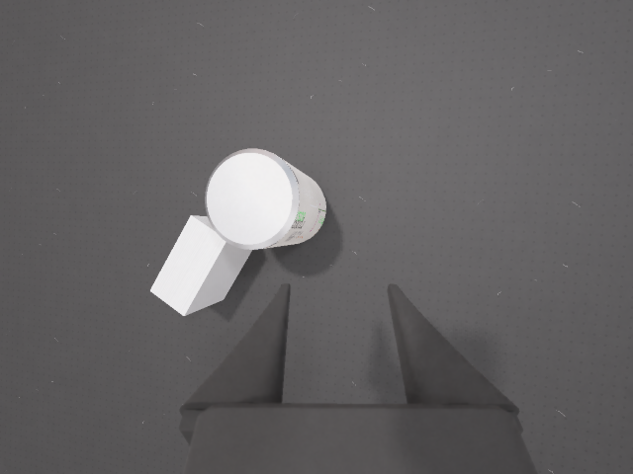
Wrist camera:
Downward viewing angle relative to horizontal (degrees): 77
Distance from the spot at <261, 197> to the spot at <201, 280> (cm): 10.6
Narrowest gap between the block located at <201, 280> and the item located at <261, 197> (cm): 1.1
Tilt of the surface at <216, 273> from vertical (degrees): 0
